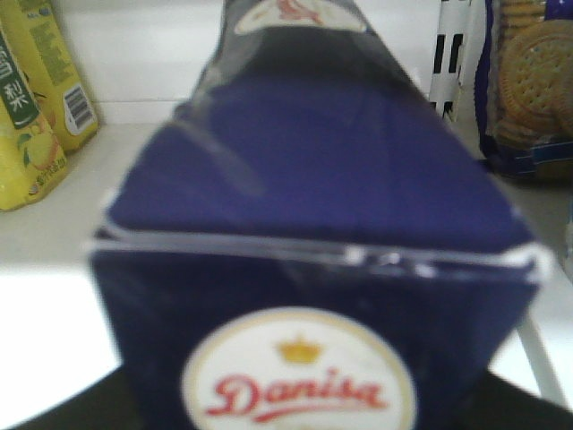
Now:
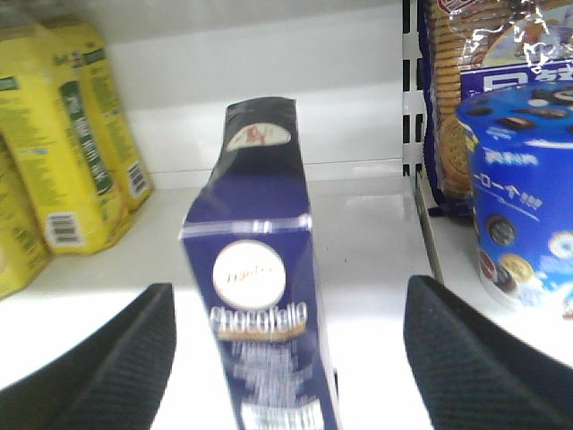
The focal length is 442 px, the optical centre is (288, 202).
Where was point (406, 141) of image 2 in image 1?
[436, 70]
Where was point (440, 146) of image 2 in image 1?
[501, 75]
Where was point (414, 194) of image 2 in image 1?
hidden
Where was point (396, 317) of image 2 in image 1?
hidden
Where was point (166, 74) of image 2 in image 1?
out of view
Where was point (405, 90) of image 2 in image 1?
[443, 1]
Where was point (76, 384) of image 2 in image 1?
on the gripper
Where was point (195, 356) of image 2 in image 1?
hidden
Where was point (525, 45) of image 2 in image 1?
out of view
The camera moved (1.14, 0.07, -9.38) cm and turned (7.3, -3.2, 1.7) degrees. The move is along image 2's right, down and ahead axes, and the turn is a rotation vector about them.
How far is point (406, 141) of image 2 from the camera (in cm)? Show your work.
In image 1: (436, 70)
Lens distortion: small
Without the rotation = (436, 70) rotated by (-7.3, 3.2, -1.7) degrees = (456, 123)
Disparity in x = 456 - 406 = 50 px
Pixels from centre = 456 - 288 = 168 px
Depth = (focal length × move right - pixels from centre × move ahead) / disparity = (442 × 1.14 - 168 × (-9.38)) / 50 = (503.88 - (-1575.84)) / 50 = 2079.72 / 50 = 41.6 cm
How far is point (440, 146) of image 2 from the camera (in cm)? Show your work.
In image 1: (501, 75)
Lens distortion: small
Without the rotation = (501, 75) rotated by (-7.3, 3.2, -1.7) degrees = (522, 125)
Disparity in x = 522 - 440 = 82 px
Pixels from centre = 522 - 288 = 234 px
Depth = (focal length × move right - pixels from centre × move ahead) / disparity = (442 × 1.14 - 234 × (-9.38)) / 82 = (503.88 - (-2194.92)) / 82 = 2698.8 / 82 = 32.9 cm
